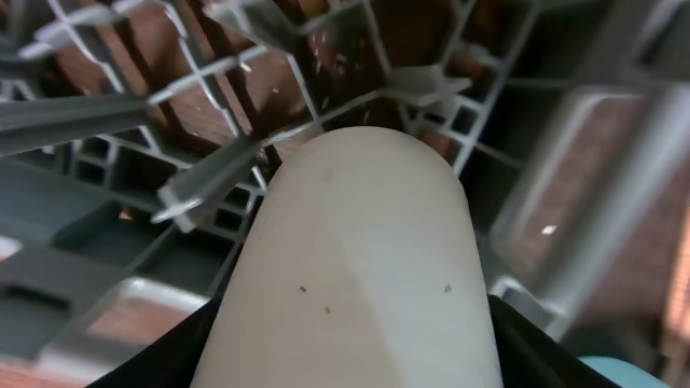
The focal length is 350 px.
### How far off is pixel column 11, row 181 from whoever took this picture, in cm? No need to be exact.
14 cm

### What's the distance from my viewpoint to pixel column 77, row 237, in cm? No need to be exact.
13 cm

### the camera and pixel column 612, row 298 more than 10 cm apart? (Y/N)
Y

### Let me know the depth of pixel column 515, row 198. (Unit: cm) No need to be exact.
12 cm

